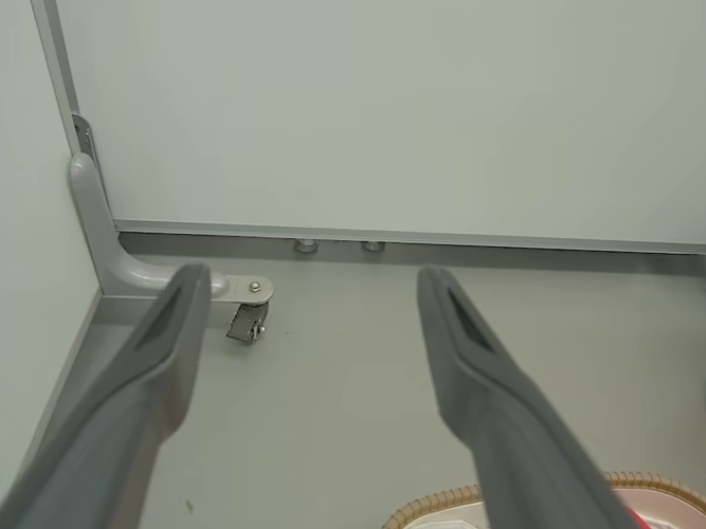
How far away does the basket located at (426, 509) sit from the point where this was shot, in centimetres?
38.4
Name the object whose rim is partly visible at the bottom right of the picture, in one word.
Basket
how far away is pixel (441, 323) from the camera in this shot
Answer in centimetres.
9.2
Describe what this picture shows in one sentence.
Two grey gripper fingers reach over a plain grey floor, with white panels behind and to the left, a bracket with a caster wheel at the left, and part of a lined basket at the bottom right.
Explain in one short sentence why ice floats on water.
Ice floats because it is less dense than liquid water.
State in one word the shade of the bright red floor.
Grey
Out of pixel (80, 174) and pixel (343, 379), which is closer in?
pixel (80, 174)
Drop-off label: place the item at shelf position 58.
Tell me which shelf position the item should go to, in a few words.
Shelf position 58
